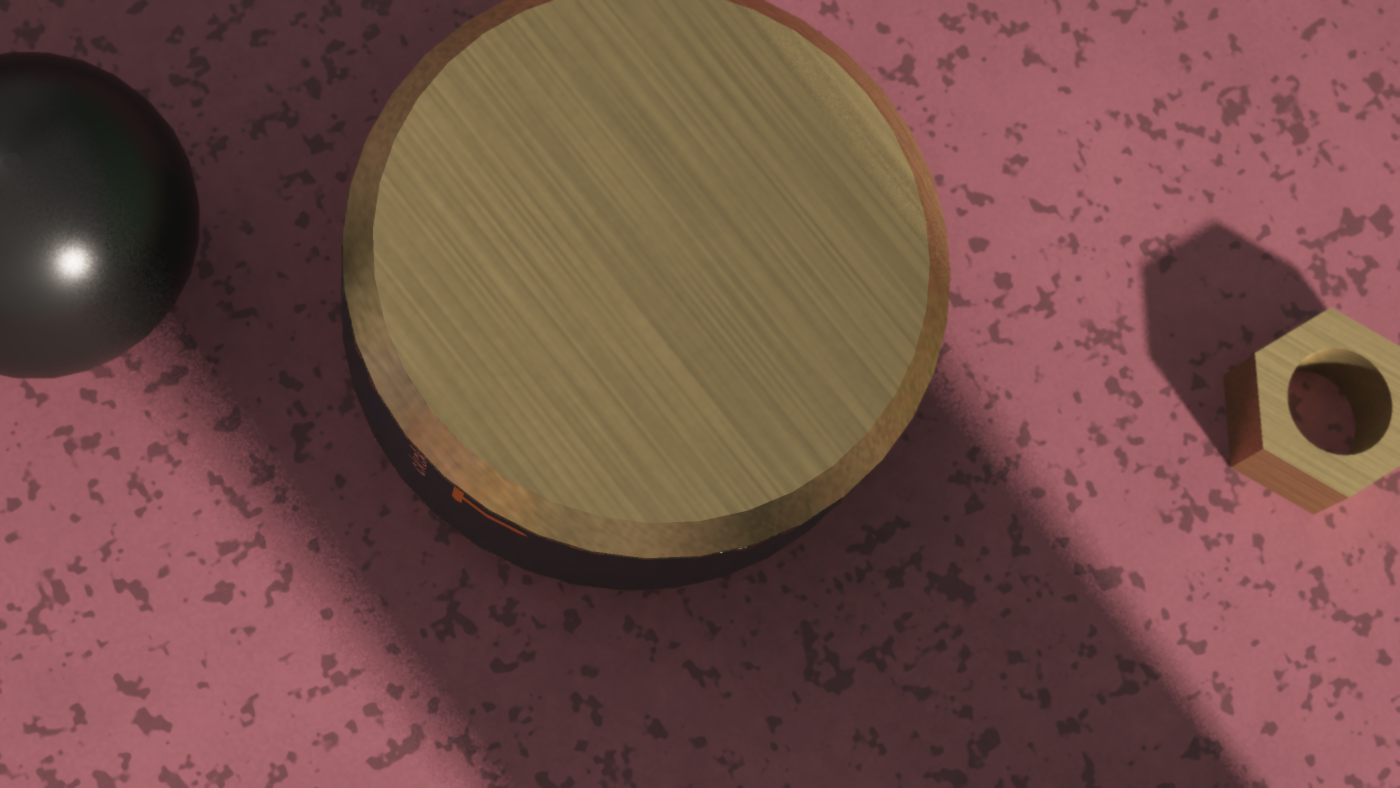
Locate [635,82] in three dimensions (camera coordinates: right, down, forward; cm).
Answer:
(-0.9, -4.3, 32.8)

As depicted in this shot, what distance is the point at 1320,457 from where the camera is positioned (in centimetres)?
35.3

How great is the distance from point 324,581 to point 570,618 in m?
0.036

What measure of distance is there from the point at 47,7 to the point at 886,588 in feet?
0.503

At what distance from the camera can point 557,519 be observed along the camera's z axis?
31.3 centimetres

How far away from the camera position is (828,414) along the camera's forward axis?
1.052 feet

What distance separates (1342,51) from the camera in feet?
1.266

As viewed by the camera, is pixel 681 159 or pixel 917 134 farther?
pixel 917 134

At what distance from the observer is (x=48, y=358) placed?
0.314 meters

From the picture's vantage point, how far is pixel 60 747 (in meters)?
0.329

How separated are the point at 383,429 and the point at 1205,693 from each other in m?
0.130

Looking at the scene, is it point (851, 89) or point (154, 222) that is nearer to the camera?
point (154, 222)

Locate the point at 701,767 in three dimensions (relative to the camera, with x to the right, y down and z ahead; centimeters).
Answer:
(0.0, 5.4, 34.1)

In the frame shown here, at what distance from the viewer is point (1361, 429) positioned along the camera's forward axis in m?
0.367

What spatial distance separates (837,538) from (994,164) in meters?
0.066

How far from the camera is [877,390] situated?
1.058ft
